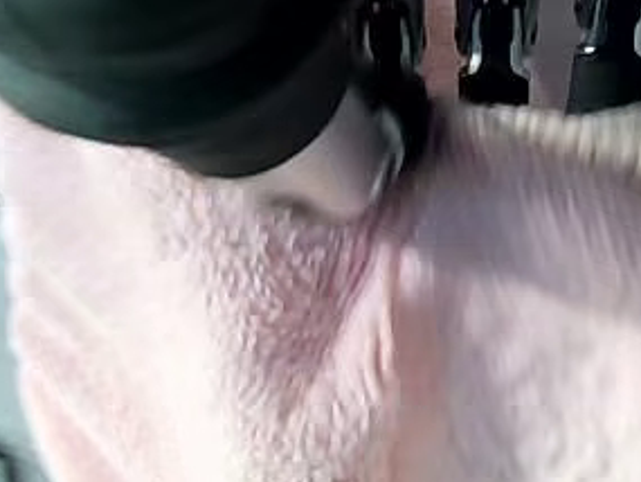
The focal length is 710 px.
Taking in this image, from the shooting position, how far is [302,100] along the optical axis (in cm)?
8.5

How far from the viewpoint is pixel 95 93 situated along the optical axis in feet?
0.23

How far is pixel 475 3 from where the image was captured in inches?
4.81

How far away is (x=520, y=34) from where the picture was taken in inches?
4.71

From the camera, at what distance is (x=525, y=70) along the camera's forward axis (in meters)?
0.12

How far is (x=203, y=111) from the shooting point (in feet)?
0.25

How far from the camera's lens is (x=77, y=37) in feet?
0.20

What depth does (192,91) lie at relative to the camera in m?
0.07

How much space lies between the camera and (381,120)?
0.382 feet
